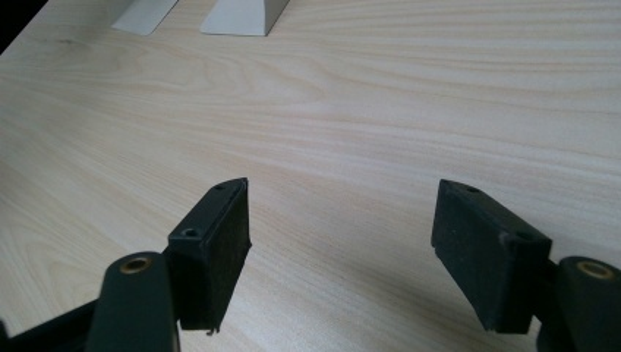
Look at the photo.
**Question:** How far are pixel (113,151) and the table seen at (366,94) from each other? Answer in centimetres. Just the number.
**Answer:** 20.8

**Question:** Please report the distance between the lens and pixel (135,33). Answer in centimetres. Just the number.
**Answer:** 33.6

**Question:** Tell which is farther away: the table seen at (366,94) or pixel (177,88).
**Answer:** pixel (177,88)

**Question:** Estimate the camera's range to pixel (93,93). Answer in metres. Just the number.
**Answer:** 0.317

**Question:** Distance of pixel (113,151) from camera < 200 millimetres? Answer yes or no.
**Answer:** no

